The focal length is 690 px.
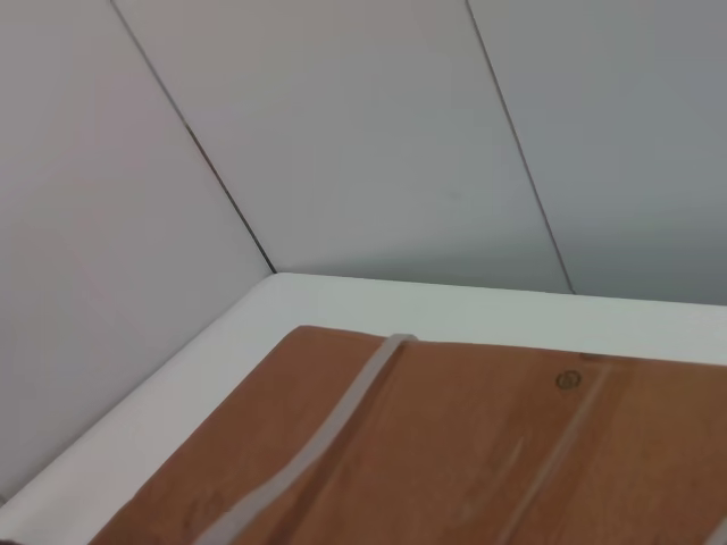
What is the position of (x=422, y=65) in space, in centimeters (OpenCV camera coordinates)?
(4.5, -18.3, 60.5)

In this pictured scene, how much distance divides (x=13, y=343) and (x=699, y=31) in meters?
0.69

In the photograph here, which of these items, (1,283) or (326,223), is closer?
(1,283)

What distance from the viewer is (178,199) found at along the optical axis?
86.8 centimetres

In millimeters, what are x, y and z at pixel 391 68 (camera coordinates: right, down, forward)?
(18, -186, 626)

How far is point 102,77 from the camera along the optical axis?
31.29 inches

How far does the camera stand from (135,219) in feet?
2.72

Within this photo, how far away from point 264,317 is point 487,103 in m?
0.39

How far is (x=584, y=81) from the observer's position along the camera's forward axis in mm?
524

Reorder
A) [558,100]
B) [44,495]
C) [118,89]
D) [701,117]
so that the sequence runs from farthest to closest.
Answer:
[118,89]
[44,495]
[558,100]
[701,117]

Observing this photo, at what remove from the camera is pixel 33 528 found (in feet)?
2.14

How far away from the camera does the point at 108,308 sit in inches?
31.72

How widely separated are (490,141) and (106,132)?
0.45 metres

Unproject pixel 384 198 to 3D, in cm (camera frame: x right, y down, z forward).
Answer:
(1.4, -8.2, 73.9)

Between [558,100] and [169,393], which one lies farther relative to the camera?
[169,393]

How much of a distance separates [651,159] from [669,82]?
0.214 ft

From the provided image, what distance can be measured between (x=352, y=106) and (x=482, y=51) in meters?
0.16

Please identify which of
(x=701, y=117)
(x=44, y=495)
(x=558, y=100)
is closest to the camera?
(x=701, y=117)

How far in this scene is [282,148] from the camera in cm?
79.0

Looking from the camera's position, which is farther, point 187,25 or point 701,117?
point 187,25

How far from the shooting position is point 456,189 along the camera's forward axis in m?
0.67

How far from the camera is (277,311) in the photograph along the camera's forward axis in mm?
828

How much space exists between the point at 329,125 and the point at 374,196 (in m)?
0.09
